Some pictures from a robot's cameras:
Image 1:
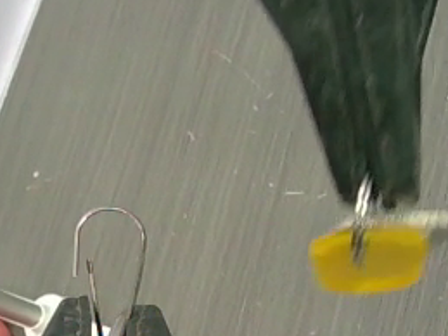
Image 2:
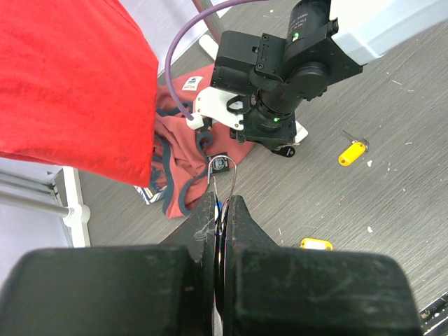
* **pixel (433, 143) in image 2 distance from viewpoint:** 42 cm
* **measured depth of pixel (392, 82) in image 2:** 47 cm
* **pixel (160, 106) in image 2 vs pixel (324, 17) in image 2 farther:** pixel (160, 106) in image 2
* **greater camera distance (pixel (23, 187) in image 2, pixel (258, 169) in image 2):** pixel (23, 187) in image 2
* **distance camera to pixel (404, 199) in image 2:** 41 cm
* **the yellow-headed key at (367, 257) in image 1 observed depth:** 13 cm
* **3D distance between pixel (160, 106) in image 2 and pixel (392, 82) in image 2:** 45 cm
